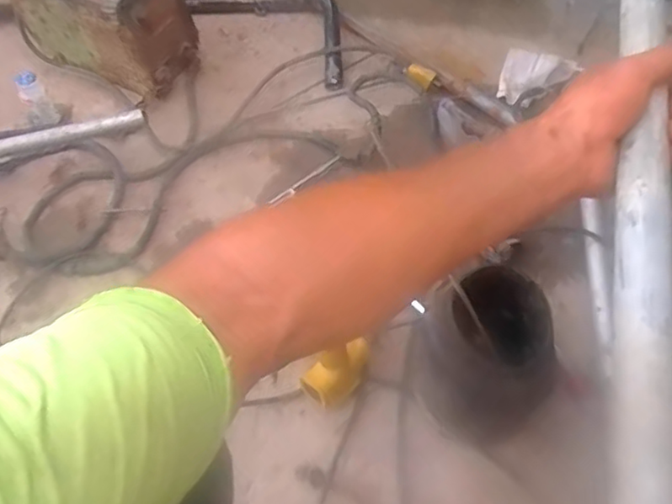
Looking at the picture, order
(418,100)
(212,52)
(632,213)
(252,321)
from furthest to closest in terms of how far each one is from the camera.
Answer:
(212,52), (418,100), (632,213), (252,321)

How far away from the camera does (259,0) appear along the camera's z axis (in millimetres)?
1169

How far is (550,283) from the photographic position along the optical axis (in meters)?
0.824

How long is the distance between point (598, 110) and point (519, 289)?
259 millimetres

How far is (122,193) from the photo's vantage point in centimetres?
94.4

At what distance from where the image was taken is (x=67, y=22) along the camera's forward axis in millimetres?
1004

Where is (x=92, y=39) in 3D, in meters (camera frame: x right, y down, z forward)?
(-0.410, -0.357, 1.026)

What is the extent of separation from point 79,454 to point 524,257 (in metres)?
0.720

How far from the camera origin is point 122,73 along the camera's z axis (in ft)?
3.374

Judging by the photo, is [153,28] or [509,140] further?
[153,28]

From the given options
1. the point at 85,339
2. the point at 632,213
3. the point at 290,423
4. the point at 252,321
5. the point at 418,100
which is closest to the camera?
the point at 85,339

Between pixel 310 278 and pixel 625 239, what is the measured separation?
0.200 m

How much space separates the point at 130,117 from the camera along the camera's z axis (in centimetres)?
90.6

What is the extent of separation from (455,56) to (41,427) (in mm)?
987

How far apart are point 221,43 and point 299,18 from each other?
157 mm

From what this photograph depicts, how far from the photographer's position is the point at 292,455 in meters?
0.714

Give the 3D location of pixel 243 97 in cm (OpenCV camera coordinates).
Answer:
(-15.5, -26.0, 103.5)

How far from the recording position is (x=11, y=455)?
0.664ft

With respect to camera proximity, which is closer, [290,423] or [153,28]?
[290,423]

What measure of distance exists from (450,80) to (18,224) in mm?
706

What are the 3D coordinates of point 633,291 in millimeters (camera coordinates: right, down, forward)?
(173, 22, 370)

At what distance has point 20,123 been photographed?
3.423 ft
